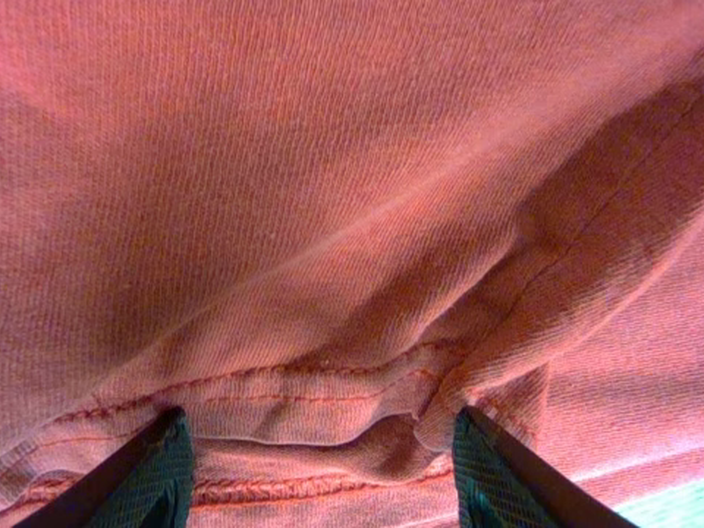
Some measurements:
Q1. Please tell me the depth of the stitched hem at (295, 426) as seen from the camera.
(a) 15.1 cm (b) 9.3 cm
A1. (b) 9.3 cm

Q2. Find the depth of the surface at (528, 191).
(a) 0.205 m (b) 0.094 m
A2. (b) 0.094 m

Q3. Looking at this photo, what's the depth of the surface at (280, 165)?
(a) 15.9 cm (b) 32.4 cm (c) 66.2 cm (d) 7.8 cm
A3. (d) 7.8 cm

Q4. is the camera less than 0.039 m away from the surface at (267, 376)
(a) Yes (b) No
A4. (b) No

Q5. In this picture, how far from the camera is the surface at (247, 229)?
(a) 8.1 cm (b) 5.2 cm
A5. (a) 8.1 cm

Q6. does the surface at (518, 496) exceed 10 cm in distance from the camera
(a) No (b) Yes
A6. (a) No

